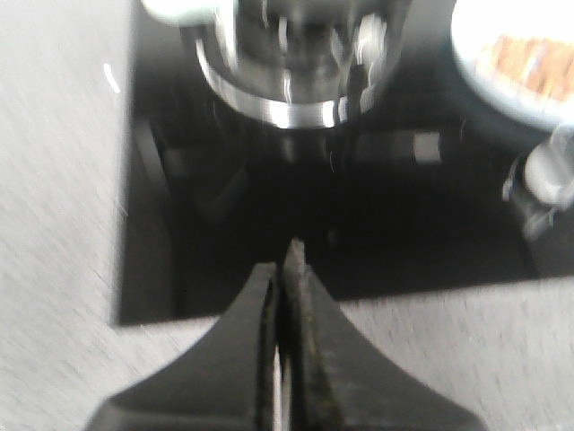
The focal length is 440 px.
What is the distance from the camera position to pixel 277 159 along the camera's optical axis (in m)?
0.356

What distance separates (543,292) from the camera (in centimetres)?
30.4

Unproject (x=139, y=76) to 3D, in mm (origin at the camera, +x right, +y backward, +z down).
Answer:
(-136, -407, -109)

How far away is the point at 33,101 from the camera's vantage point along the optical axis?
0.388 meters

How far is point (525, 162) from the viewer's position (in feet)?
1.189

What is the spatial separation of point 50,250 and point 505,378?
1.015 ft

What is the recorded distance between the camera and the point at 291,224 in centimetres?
32.3

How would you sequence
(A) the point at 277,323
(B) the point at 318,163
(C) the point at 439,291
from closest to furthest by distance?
(A) the point at 277,323 < (C) the point at 439,291 < (B) the point at 318,163

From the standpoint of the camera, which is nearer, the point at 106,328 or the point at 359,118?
the point at 106,328

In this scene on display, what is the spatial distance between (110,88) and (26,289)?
7.57 inches

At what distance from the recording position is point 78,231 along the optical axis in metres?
0.317

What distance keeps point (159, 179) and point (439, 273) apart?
0.718 feet

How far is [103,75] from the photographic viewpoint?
1.339ft

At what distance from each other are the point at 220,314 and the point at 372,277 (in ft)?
0.347

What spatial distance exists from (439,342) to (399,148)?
158mm

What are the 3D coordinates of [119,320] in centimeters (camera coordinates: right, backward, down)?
(-10.6, -28.0, 7.9)

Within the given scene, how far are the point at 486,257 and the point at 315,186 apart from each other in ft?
0.437

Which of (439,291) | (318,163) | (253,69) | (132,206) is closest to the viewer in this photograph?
(439,291)

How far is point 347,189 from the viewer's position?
0.342m

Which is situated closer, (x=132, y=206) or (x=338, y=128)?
(x=132, y=206)

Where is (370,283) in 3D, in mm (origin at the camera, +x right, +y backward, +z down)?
(57, -300, 60)

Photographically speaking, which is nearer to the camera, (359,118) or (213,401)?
(213,401)

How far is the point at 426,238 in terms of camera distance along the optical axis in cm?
32.1
